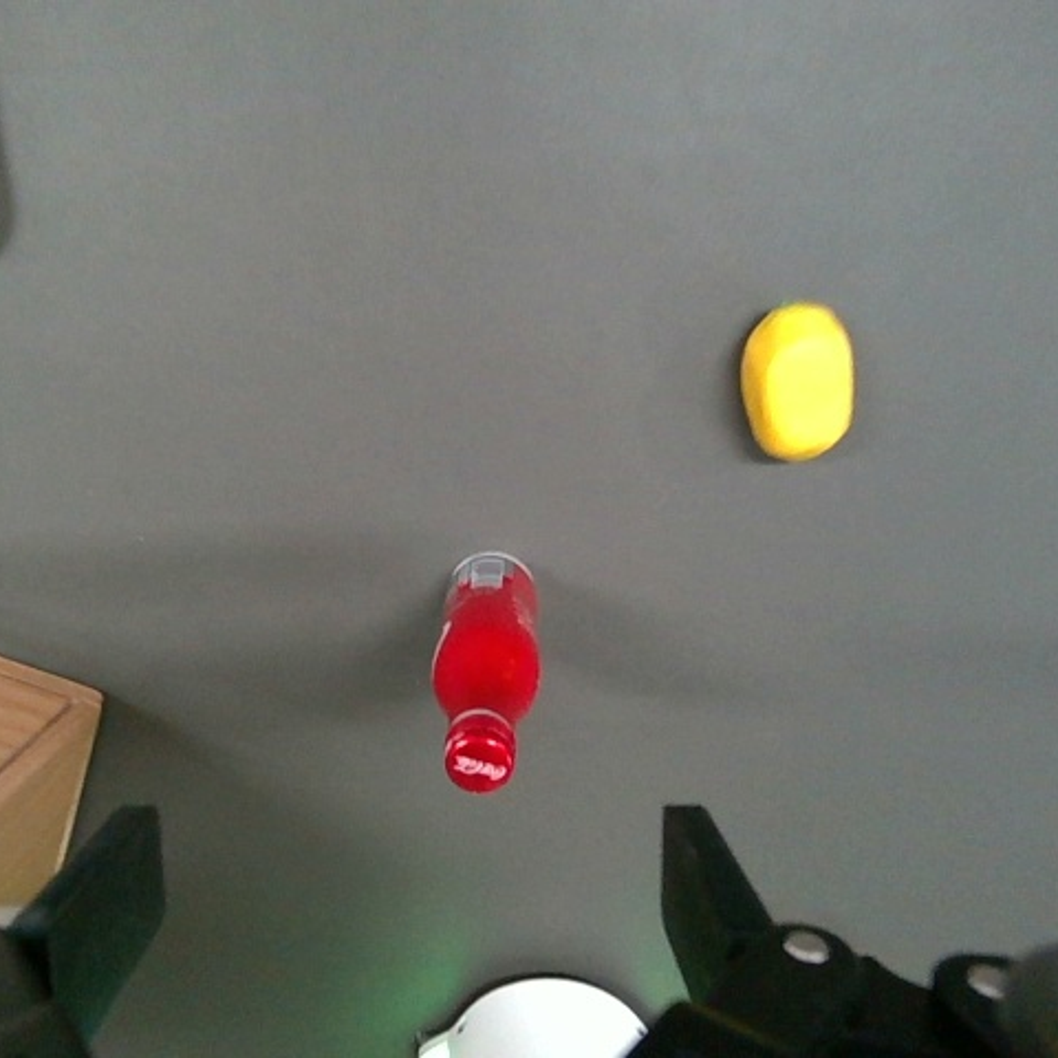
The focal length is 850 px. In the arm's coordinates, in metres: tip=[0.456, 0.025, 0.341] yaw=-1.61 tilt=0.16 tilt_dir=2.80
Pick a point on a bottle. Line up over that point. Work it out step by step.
Bottle: pixel (486, 671)
Where the gripper would land: (469, 452)
Error right in the image ≈ 0.011 m
Error up in the image ≈ -0.070 m
Image right, in the arm's axes = (cos(yaw), sin(yaw)) = (cos(-1.61), sin(-1.61)) = (-0.039, -0.999)
Image up, in the arm's axes = (-sin(yaw), cos(yaw)) = (0.999, -0.039)
Move = error right × image right + error up × image up = 0.011 × (-0.039, -0.999) + (-0.070) × (0.999, -0.039) = (-0.070, -0.008) m
New position = tip + move = (0.456, 0.025) + (-0.070, -0.008) = (0.386, 0.017) m
Distance to move = √((-0.070)² + (-0.008)²) = 0.070 m
Already lined up (within 0.02 m)? 0.070 ≥ 0.02, so no
